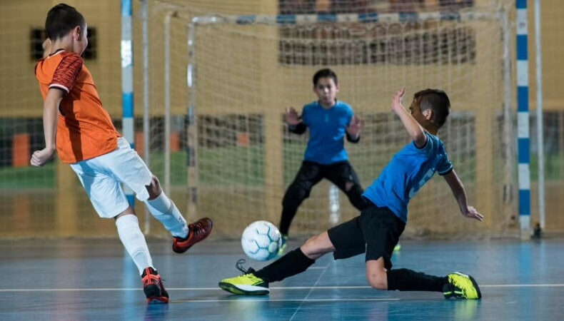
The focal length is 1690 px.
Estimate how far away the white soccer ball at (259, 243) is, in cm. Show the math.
Edge pixels: (240, 240), (282, 240)
True span ~ 25.9 cm
Span in pixels = 282 - 240 = 42 px
Distance from the camera = focal length * true span / span in pixels = 1690 * 25.9 / 42 = 1042.2 cm
